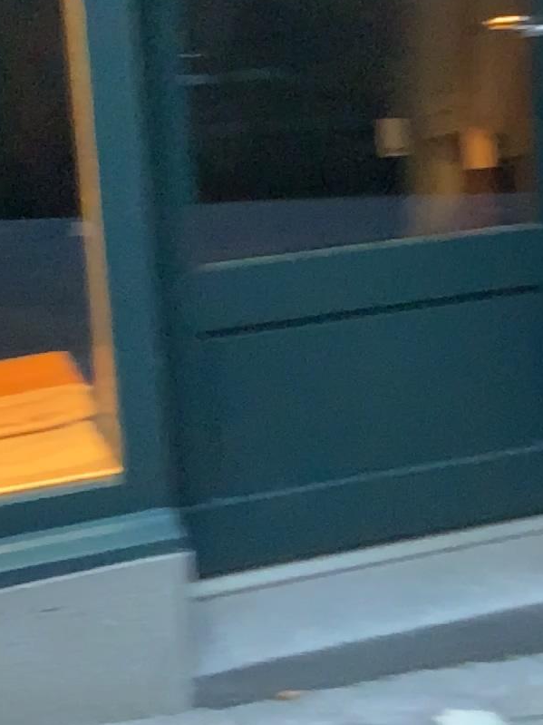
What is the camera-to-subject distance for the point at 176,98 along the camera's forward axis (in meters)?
2.34

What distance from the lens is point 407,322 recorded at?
263 cm

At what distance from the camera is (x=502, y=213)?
2.72 meters

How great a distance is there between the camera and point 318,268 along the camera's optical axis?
8.37 ft

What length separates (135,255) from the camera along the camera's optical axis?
226 cm

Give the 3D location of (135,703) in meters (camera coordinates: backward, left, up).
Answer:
(-2.35, 0.22, -0.54)

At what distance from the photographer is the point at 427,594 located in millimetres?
2573

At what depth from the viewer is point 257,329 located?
255cm

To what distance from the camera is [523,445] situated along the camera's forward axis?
275cm

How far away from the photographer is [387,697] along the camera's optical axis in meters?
2.40

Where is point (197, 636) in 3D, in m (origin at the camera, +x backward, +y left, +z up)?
(-2.47, 0.12, -0.45)

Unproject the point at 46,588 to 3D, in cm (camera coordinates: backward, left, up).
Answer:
(-228, 35, -35)
